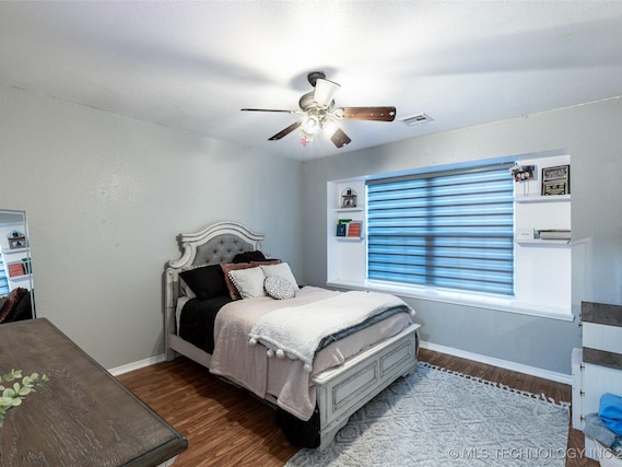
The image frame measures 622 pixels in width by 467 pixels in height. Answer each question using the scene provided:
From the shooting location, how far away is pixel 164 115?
282 centimetres

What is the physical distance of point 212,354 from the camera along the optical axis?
250 cm

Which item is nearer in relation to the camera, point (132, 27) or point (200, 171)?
point (132, 27)

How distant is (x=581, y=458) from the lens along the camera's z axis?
6.34ft

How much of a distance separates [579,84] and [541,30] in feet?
3.25

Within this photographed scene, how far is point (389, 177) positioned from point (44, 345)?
3.87m

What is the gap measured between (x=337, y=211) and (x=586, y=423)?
3338 mm

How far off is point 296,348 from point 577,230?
265 cm

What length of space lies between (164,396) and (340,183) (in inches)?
135

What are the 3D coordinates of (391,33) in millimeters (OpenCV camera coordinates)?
(441, -1101, 1695)

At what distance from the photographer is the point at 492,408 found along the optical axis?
2407mm

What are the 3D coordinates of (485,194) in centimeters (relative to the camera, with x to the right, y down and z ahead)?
(195, -44, 349)

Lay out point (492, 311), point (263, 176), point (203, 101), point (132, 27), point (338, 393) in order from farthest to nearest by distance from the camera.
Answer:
point (263, 176)
point (492, 311)
point (203, 101)
point (338, 393)
point (132, 27)

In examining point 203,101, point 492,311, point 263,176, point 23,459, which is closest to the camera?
point 23,459

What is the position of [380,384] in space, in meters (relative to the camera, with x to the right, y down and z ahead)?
(0.54, 1.17, 2.39)

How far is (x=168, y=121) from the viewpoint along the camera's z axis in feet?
9.81

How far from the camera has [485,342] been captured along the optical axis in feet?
10.6

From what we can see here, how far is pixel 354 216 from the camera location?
178 inches

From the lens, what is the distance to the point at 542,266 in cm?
317

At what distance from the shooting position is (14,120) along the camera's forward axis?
2.24 metres

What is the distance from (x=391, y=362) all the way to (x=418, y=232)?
1941 mm

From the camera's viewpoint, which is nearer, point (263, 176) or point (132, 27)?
point (132, 27)

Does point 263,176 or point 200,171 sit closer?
point 200,171
